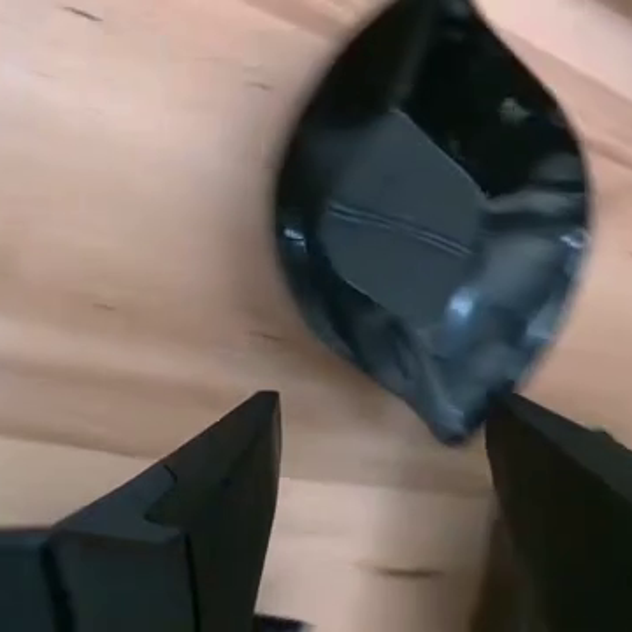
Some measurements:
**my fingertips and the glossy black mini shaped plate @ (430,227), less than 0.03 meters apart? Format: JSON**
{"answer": false}

